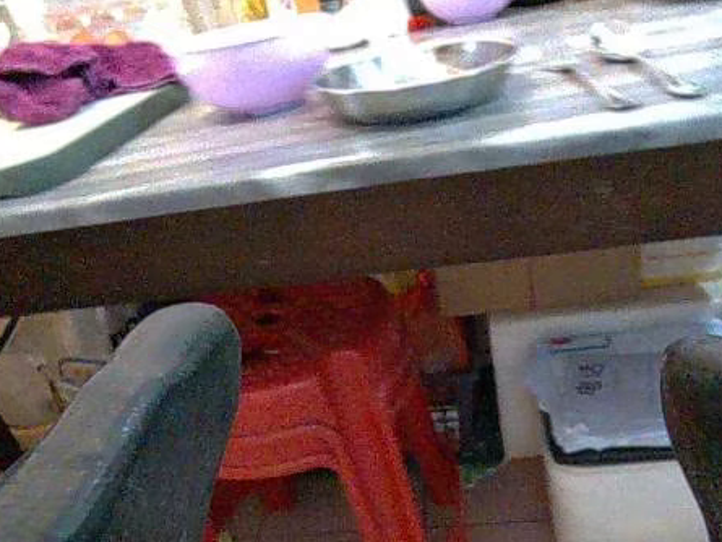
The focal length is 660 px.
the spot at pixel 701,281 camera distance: 957 mm
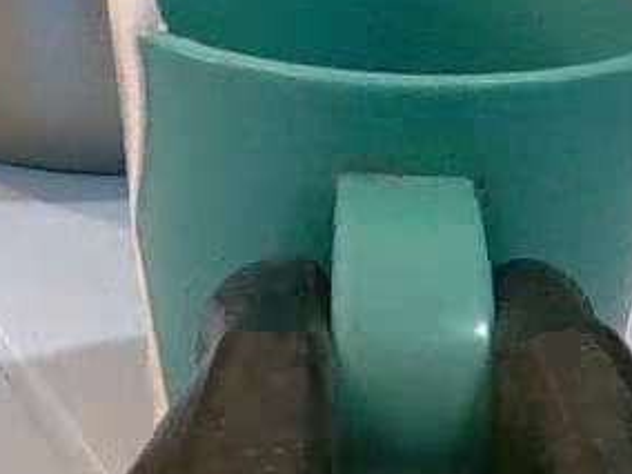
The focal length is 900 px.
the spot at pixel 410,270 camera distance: 82 mm
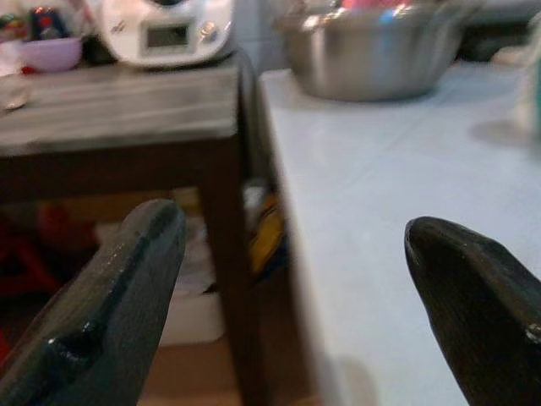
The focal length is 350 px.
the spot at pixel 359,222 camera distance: 221 mm
